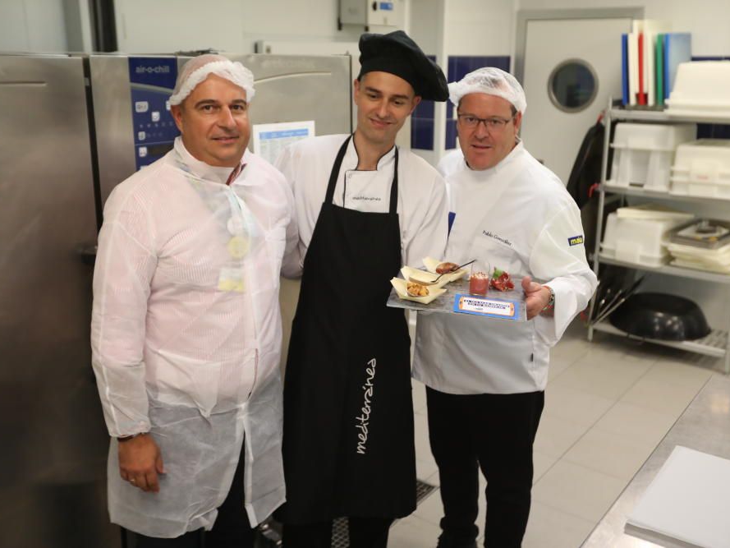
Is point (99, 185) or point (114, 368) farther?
point (99, 185)

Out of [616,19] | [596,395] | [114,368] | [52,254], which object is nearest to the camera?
[114,368]

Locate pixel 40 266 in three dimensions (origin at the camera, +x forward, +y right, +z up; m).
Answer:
(1.72, -0.78, 0.02)

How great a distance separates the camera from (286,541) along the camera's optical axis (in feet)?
6.58

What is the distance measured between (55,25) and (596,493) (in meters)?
2.64

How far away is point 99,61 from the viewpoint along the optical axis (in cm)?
177

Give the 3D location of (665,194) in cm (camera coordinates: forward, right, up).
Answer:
(387, 163, 43)

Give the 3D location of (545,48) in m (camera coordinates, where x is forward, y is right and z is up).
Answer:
(4.62, 1.17, 1.45)

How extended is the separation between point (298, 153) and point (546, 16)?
3272 mm

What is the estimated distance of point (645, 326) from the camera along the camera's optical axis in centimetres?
403

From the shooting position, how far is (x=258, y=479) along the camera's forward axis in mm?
1763

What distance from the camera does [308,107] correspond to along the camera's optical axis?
2469 mm

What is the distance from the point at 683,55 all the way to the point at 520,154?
2.49 m

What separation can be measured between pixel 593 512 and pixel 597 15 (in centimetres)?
306

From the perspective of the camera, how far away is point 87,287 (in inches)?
72.0

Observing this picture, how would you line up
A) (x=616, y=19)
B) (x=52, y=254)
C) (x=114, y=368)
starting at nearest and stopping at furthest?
(x=114, y=368), (x=52, y=254), (x=616, y=19)

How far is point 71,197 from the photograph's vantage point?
1763mm

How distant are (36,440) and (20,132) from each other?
0.75 m

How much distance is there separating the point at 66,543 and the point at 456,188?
4.75 ft

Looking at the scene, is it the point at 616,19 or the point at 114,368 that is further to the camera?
the point at 616,19

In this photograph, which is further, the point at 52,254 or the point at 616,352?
the point at 616,352

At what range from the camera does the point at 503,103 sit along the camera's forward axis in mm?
1948

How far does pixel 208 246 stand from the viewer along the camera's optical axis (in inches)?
61.0
